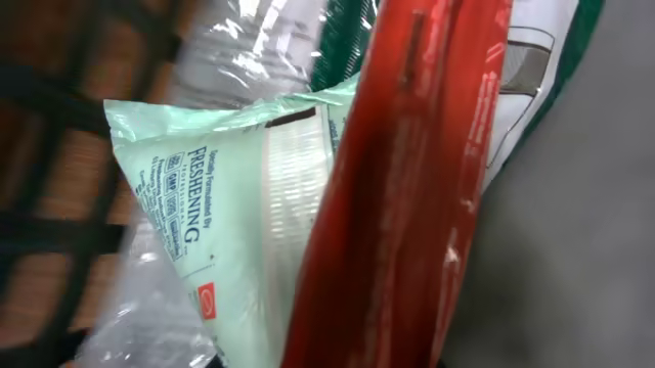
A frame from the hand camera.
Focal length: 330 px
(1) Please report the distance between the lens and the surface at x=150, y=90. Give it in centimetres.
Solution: about 11.6 cm
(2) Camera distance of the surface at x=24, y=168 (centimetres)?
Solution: about 8.4 cm
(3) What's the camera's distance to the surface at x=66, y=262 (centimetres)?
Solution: about 9.9 cm
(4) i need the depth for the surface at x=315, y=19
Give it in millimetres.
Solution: about 128 mm
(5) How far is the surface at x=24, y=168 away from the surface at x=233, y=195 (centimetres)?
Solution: about 5.5 cm
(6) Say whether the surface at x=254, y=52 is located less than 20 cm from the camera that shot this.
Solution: yes
